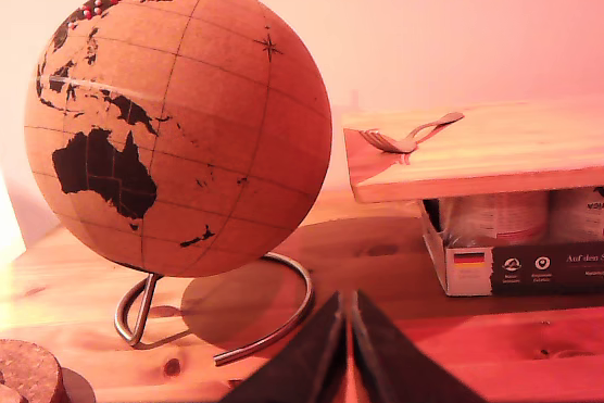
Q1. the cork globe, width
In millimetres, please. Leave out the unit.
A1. 225

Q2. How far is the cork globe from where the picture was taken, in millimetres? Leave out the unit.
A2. 325

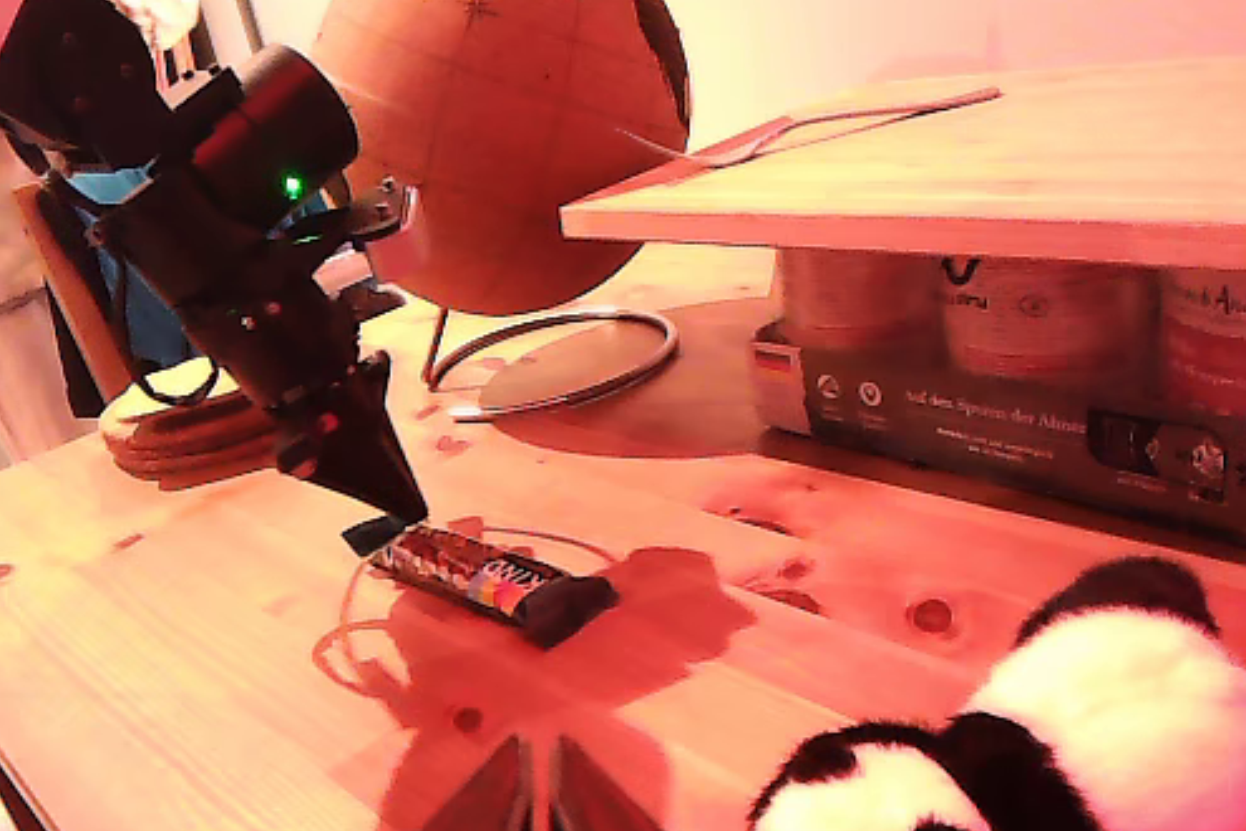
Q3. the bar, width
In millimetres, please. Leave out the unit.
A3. 34

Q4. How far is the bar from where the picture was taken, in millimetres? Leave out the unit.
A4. 528

